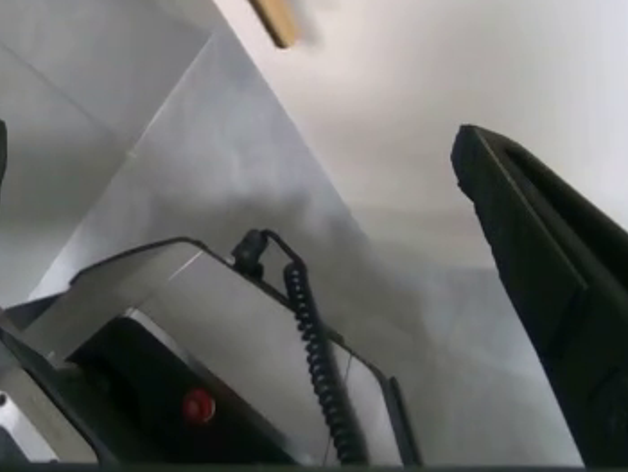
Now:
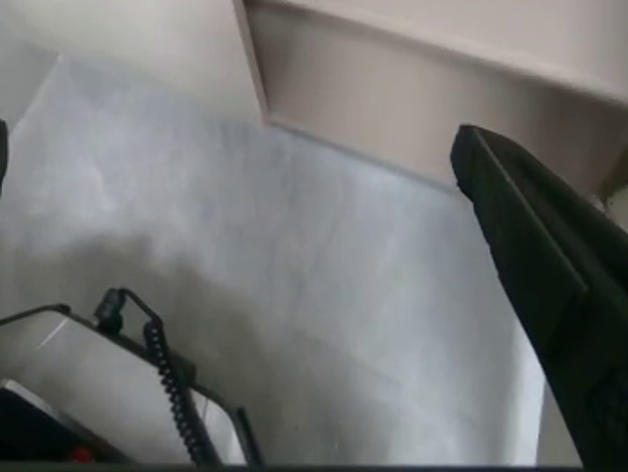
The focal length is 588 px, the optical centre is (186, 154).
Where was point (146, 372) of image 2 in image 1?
[282, 316]
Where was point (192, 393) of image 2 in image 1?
[335, 347]
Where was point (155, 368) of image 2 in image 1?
[292, 312]
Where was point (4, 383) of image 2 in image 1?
[130, 312]
